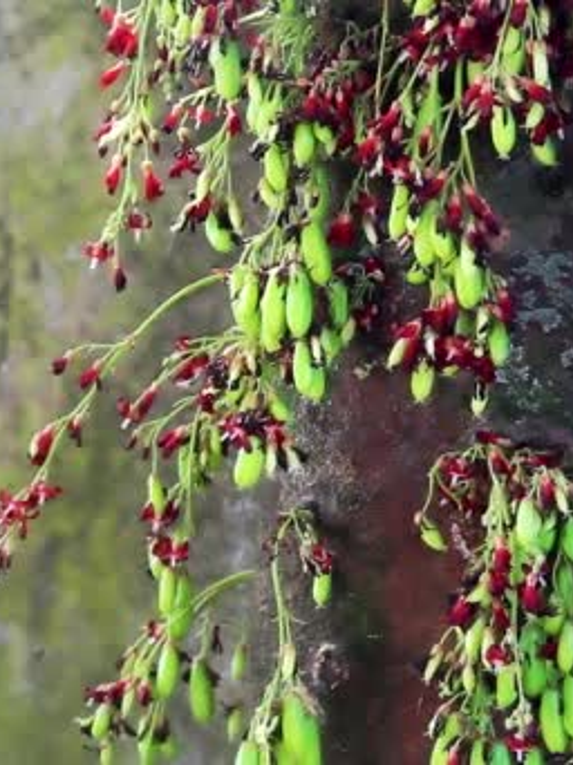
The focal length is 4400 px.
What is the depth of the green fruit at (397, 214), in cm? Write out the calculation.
Opposite edges: (402, 184), (395, 239)
Actual size ~ 2.1 cm
Apparent size = sqrt((402 - 395)**2 + (239 - 184)**2) = 55 px
Distance from the camera = focal length * actual size / apparent size = 4400 * 2.1 / 55 = 168.0 cm
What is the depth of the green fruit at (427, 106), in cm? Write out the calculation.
Opposite edges: (436, 69), (421, 134)
Actual size ~ 2.5 cm
Apparent size = sqrt((436 - 421)**2 + (134 - 69)**2) = 67 px
Distance from the camera = focal length * actual size / apparent size = 4400 * 2.5 / 67 = 164.2 cm
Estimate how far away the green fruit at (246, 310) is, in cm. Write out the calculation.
Opposite edges: (250, 269), (249, 337)
Actual size ~ 2.7 cm
Apparent size = sqrt((250 - 249)**2 + (337 - 269)**2) = 68 px
Distance from the camera = focal length * actual size / apparent size = 4400 * 2.7 / 68 = 174.7 cm
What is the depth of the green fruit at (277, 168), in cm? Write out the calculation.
Opposite edges: (272, 144), (279, 192)
Actual size ~ 1.9 cm
Apparent size = sqrt((279 - 272)**2 + (192 - 144)**2) = 49 px
Distance from the camera = focal length * actual size / apparent size = 4400 * 1.9 / 49 = 170.6 cm
